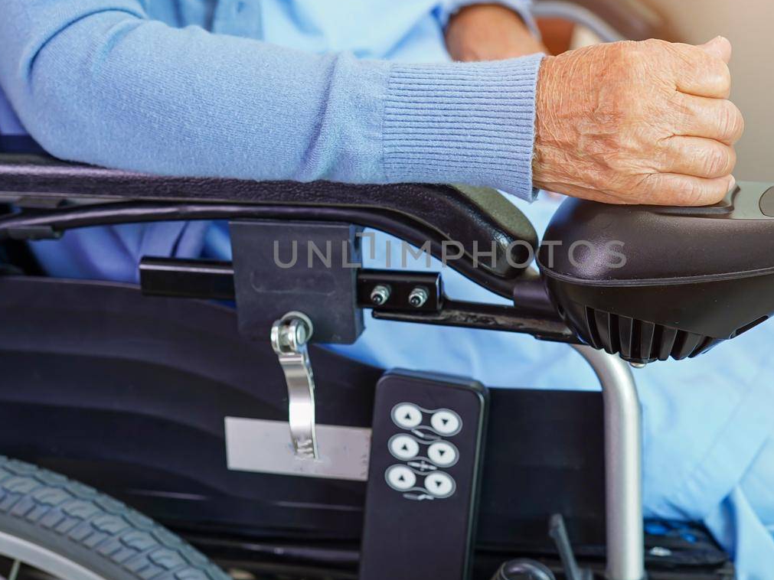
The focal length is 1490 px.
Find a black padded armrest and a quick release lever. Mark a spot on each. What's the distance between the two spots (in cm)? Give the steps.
Black padded armrest: at (112, 184), depth ≈ 82.1 cm
Quick release lever: at (297, 379), depth ≈ 83.5 cm
Difference across the image ≈ 14.8 cm
Depth difference = 83.5 − 82.1 = 1.4 cm
Total distance = √(difference across the image² + depth difference²) = √(14.8² + 1.4²) = 14.9 cm
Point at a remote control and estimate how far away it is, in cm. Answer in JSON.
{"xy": [422, 500], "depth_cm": 86.1}
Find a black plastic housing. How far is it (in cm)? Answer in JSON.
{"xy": [710, 264], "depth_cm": 73.9}
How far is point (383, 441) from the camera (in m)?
0.862
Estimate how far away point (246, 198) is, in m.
0.819
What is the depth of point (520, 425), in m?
0.880
